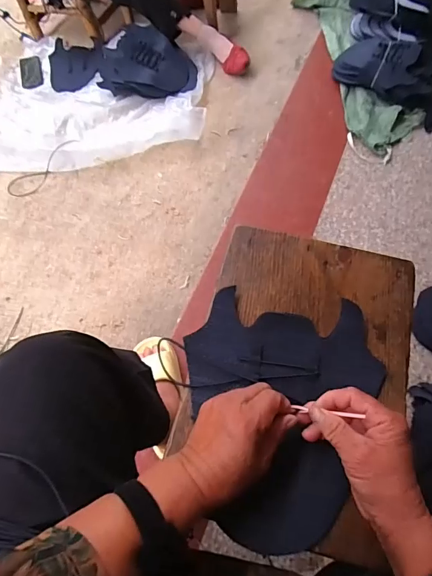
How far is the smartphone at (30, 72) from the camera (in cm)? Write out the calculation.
Edge pixels: (31, 56), (31, 89)
Physical size parallel to the image plane: about 11.6 cm
Apparent size = 89 - 56 = 33 px
Focal length: about 390 px
Depth = focal length * physical size / apparent size = 390 * 11.6 / 33 = 137.1 cm
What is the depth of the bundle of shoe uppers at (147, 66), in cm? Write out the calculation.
Edge pixels: (98, 67), (197, 67)
Physical size parallel to the image plane: about 32.2 cm
Apparent size = 197 - 98 = 99 px
Depth = focal length * physical size / apparent size = 390 * 32.2 / 99 = 126.8 cm
